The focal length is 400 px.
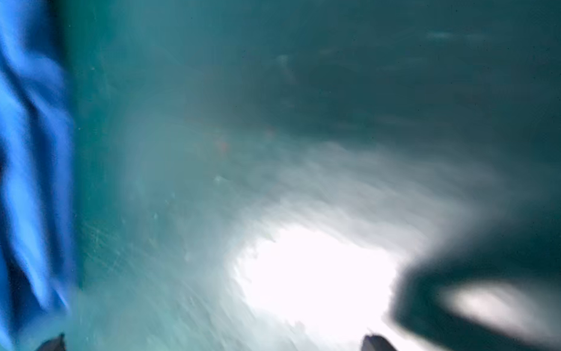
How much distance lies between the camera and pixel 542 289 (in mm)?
92

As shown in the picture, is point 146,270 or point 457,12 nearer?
point 457,12

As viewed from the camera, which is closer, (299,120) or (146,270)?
(299,120)

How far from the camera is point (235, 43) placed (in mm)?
108

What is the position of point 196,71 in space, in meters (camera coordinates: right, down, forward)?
(-0.026, -0.029, 0.117)

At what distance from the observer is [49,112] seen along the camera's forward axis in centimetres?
15.2

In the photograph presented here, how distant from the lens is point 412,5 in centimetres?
8.5

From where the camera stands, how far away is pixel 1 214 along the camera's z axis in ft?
0.570

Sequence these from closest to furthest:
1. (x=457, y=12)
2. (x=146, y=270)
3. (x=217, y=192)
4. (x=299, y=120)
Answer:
(x=457, y=12), (x=299, y=120), (x=217, y=192), (x=146, y=270)

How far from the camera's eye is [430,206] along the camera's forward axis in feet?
0.319

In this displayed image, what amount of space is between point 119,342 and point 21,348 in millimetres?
148

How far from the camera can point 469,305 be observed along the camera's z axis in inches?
3.95

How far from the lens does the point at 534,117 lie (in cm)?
8.3

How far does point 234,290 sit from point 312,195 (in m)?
0.047

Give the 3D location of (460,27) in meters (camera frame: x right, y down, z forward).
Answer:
(0.033, -0.027, 0.083)

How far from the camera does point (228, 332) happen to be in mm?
146

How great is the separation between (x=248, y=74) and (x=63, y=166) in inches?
4.27

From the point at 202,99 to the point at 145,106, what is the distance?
0.027 meters

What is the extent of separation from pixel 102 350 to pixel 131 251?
0.073m

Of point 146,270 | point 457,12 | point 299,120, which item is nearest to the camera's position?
point 457,12

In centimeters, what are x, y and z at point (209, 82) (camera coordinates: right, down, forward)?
(-2.1, -2.6, 11.6)

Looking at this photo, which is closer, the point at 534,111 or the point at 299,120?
the point at 534,111

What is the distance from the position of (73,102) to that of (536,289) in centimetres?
15.4
